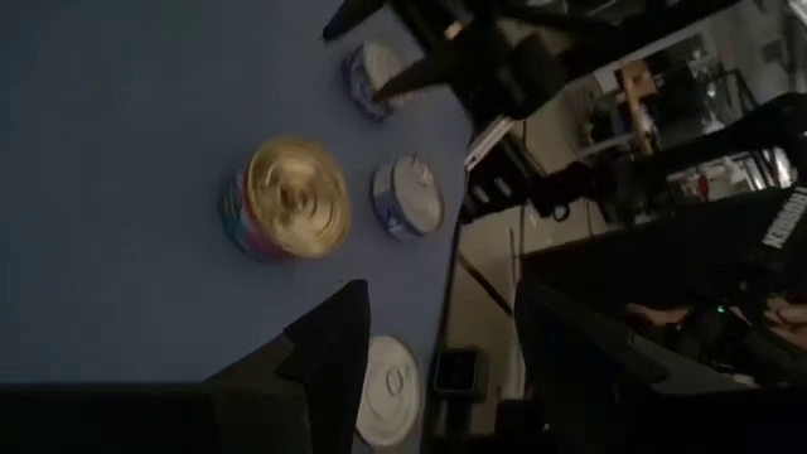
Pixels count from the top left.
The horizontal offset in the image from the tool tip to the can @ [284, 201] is 9 centimeters left.
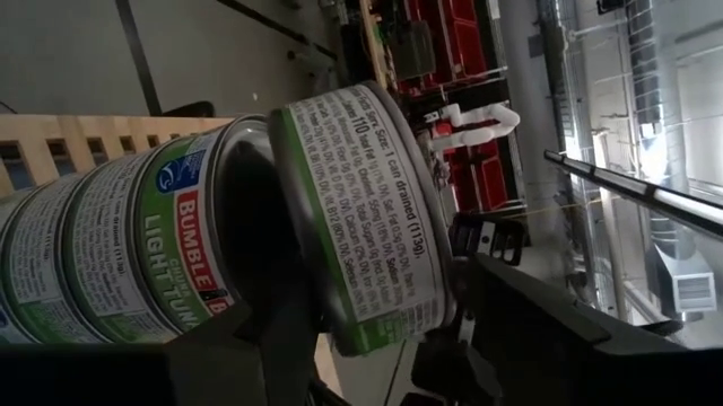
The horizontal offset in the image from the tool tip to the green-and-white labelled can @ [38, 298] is 12 centimeters left.
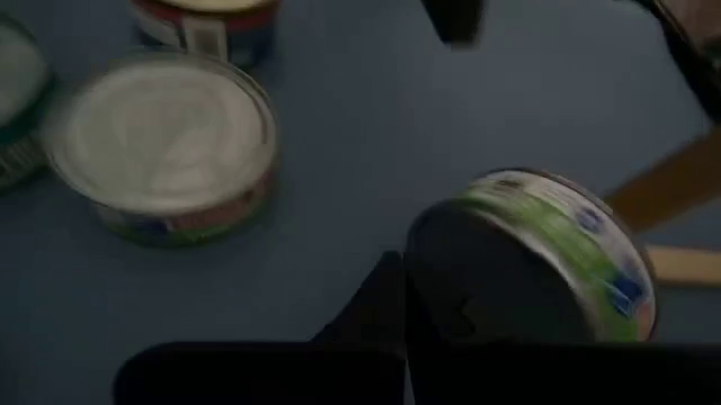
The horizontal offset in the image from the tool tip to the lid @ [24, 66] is 15 centimeters left.
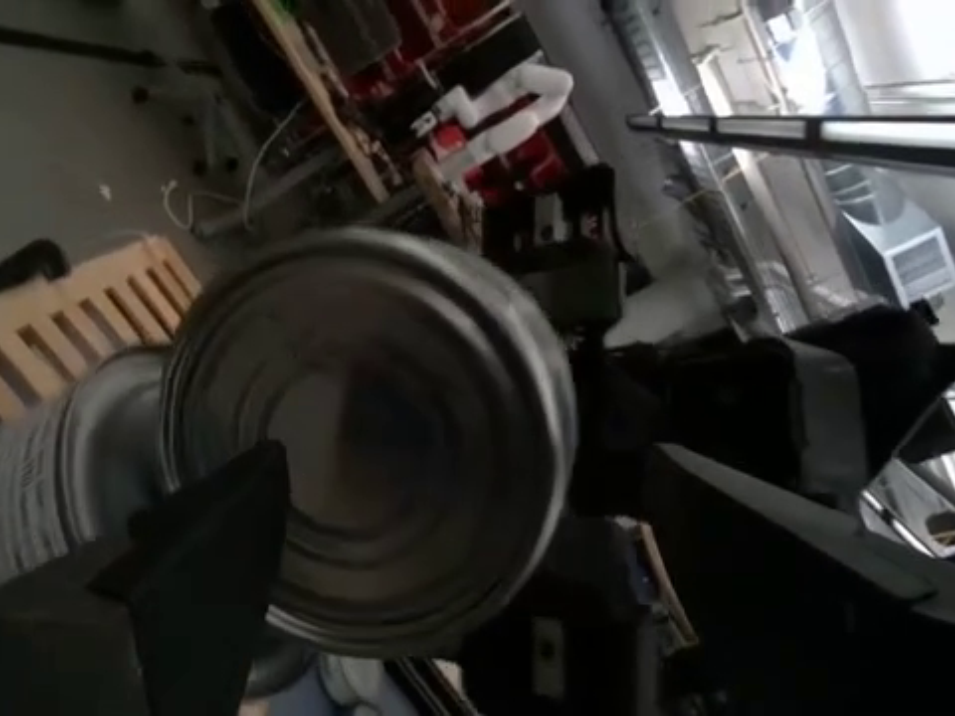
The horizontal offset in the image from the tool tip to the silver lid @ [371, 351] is 2 centimeters left.
